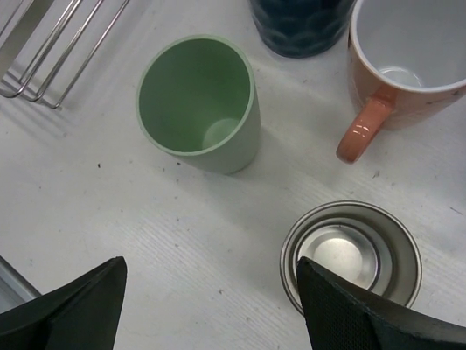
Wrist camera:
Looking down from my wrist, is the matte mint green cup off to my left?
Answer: yes
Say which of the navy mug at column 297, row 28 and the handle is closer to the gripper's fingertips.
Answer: the handle
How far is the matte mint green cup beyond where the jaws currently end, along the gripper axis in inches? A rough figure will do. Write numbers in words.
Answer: seven inches
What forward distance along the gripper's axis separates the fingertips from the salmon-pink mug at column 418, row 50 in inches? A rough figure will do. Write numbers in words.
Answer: seven inches
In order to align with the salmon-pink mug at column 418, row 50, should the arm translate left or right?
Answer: right
